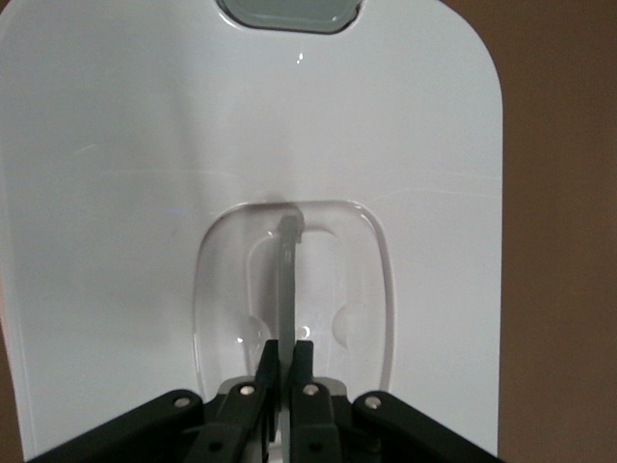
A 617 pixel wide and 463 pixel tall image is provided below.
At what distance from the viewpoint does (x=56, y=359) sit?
0.149m

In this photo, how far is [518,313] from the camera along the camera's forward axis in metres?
0.391

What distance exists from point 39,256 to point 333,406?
122 millimetres

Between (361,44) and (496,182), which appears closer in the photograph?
(361,44)

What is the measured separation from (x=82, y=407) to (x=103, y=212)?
3.23 inches

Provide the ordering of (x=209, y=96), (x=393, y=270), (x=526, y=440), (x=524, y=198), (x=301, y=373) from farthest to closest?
(x=526, y=440), (x=524, y=198), (x=393, y=270), (x=209, y=96), (x=301, y=373)

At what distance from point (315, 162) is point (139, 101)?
76 millimetres

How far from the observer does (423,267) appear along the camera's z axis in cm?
18.5

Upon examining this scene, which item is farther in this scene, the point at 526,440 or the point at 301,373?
the point at 526,440

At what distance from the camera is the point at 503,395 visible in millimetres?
397

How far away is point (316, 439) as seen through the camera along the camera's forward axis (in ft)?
0.292

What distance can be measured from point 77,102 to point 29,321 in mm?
86

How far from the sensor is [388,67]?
0.550 feet

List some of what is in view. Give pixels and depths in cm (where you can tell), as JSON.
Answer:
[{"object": "lid", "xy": [117, 145], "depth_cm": 14.7}, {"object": "clear recessed handle", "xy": [286, 279]}]

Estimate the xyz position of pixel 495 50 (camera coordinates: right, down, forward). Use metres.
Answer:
(0.177, -0.178, 0.357)

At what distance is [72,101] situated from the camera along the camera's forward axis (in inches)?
5.50

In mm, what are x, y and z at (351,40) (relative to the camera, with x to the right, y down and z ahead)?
(17, -85, 162)

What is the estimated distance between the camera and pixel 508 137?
0.369m
